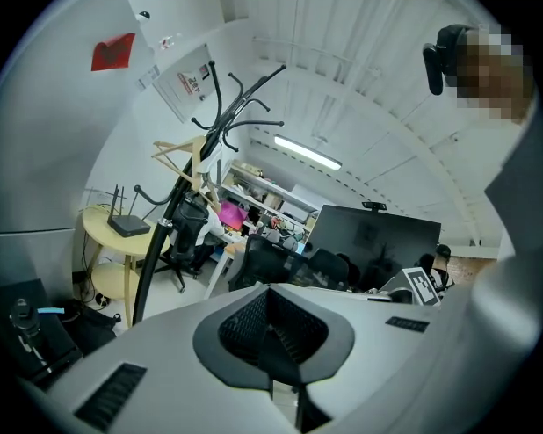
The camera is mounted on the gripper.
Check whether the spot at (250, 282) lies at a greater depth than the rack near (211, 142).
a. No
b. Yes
b
